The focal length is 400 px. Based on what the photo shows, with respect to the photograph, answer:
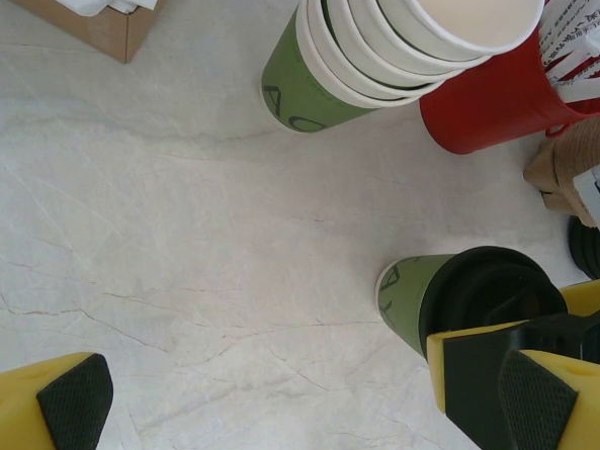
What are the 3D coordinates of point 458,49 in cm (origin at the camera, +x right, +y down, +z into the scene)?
(6.1, -6.8, 15.1)

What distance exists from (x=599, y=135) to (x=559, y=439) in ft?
1.162

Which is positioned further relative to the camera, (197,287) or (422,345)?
(197,287)

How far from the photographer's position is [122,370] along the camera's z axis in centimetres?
24.8

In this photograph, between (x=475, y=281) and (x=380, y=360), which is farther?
(x=380, y=360)

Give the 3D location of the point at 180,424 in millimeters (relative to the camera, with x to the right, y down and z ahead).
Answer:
(-79, 131, 261)

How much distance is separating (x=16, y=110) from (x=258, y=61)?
0.530 feet

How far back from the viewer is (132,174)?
25.7cm

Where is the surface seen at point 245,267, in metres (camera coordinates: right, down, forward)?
(-0.039, 0.030, 0.285)

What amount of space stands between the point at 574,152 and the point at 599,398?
35.6 centimetres

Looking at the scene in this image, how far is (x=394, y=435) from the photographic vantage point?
1.079ft

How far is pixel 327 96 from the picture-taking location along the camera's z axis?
21.9 centimetres

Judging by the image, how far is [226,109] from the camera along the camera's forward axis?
28.6 centimetres

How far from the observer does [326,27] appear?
18.1 centimetres

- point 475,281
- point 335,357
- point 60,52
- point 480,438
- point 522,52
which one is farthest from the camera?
point 335,357

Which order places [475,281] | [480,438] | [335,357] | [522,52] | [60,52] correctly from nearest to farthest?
1. [480,438]
2. [475,281]
3. [60,52]
4. [522,52]
5. [335,357]

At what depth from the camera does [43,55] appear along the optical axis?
0.240 m

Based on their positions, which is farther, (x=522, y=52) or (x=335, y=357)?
(x=335, y=357)

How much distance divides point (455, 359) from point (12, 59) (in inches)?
11.55

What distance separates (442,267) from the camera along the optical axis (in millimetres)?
236

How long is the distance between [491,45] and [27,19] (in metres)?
0.260

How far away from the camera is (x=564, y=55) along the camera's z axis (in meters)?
0.239

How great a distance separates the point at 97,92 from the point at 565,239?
1.555 feet
